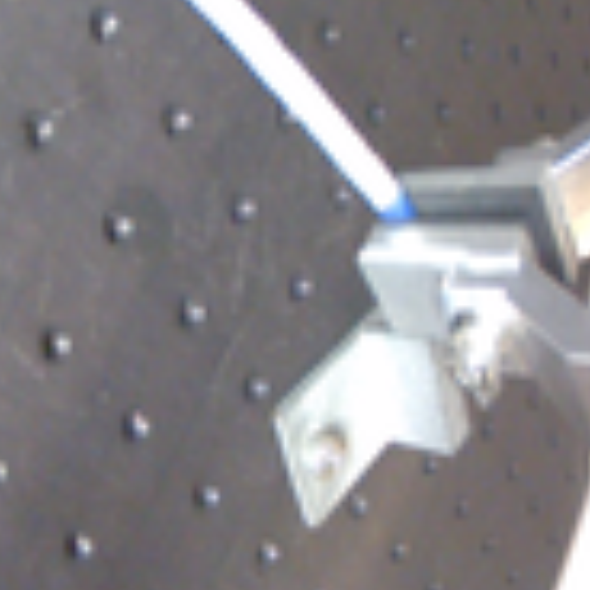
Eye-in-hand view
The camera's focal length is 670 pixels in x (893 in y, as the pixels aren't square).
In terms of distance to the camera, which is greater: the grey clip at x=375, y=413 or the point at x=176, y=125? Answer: The grey clip at x=375, y=413
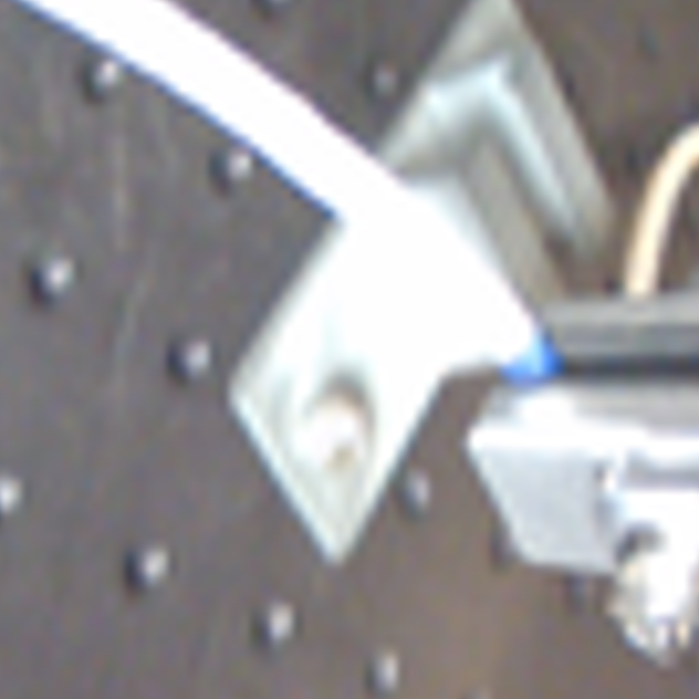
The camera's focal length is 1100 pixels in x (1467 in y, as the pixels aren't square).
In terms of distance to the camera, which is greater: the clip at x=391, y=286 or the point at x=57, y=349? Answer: The clip at x=391, y=286
